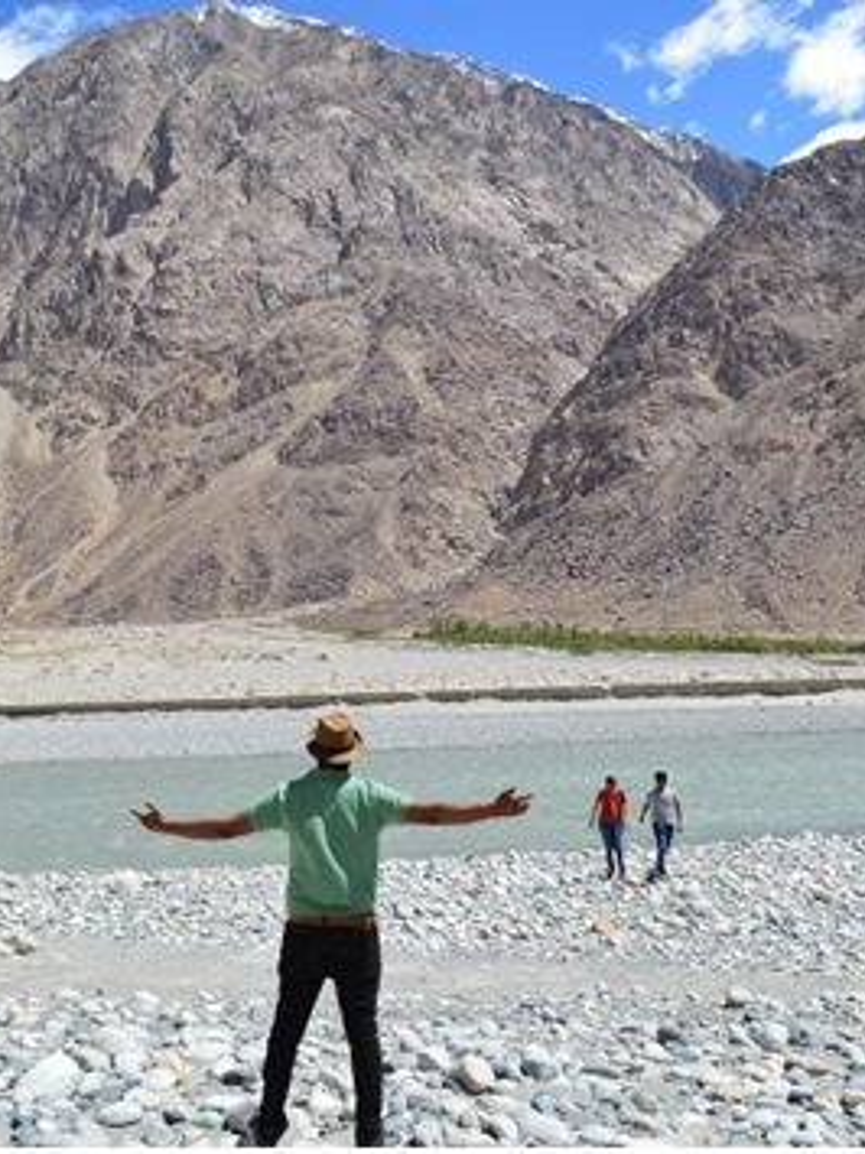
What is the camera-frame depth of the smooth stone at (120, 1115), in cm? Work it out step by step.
Opposite edges: (98, 1119), (143, 1108)
Actual span across the line of sight: about 24.8 cm
Span in pixels = sqrt((143 - 98)^2 + (1119 - 1108)^2) = 46 px
Focal length: about 1690 px
Distance = focal length * actual span / span in pixels = 1690 * 24.8 / 46 = 911.1 cm
